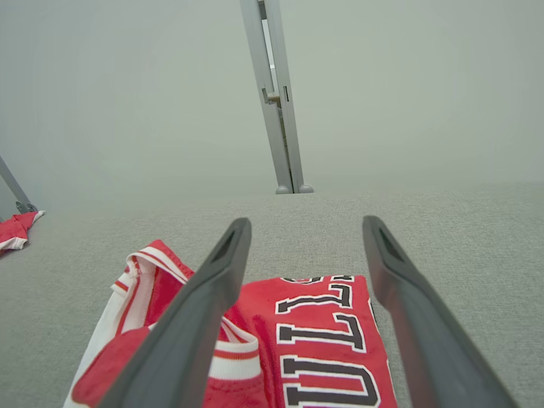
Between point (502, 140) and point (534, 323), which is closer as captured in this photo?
point (534, 323)

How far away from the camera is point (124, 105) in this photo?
79.5cm

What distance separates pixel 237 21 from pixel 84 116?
54.5 cm

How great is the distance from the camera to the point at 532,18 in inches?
18.45

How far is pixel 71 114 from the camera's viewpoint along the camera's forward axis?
33.72 inches

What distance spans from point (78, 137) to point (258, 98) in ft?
1.968

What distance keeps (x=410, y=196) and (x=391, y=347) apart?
252 millimetres

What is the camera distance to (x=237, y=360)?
0.501ft

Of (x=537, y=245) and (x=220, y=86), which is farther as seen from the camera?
(x=220, y=86)

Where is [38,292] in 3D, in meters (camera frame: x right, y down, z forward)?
(-0.284, 0.108, 0.355)

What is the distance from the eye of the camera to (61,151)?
942mm

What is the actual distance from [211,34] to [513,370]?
75.1 cm

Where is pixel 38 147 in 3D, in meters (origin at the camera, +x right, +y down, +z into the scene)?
(-0.765, -0.185, 0.958)

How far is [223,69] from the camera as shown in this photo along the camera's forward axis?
674 mm

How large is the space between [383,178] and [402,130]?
13.2 centimetres

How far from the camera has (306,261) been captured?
30.5 centimetres

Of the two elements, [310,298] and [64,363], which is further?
[64,363]

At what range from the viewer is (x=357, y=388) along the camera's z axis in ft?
0.547

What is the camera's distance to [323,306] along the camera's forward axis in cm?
21.6

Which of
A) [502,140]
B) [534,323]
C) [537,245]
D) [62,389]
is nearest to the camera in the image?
[534,323]

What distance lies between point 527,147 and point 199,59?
0.792m

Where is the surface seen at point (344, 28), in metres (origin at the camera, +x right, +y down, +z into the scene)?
(0.151, -0.369, 0.567)

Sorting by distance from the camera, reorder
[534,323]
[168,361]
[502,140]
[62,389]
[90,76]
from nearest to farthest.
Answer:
1. [168,361]
2. [534,323]
3. [62,389]
4. [502,140]
5. [90,76]
